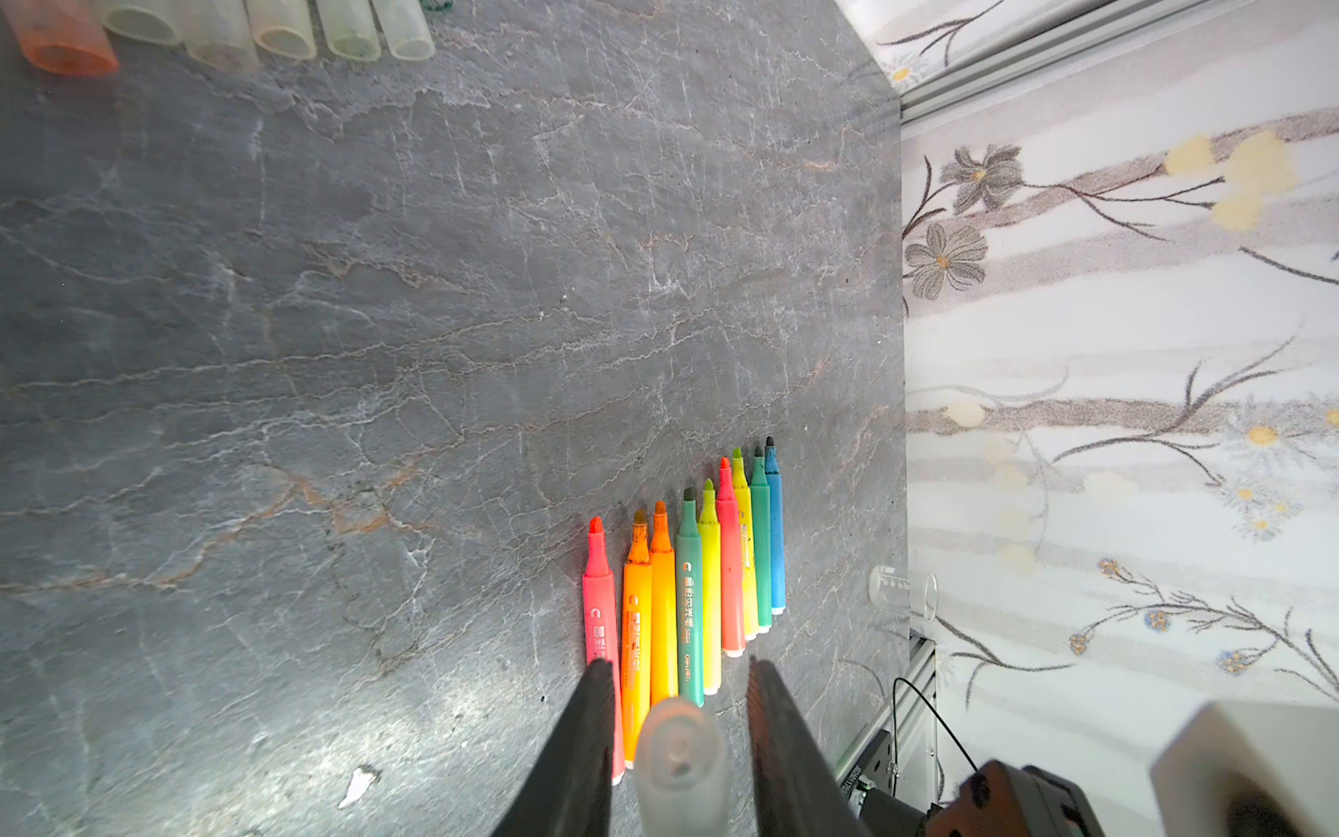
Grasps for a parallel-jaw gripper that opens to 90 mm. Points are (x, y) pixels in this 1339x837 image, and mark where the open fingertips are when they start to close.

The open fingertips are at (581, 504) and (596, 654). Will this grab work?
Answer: Yes

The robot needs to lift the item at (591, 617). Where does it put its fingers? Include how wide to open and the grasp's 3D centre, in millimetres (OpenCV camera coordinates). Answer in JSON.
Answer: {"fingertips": [[590, 661], [596, 497]], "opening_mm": 75, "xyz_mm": [-45, 77, 232]}

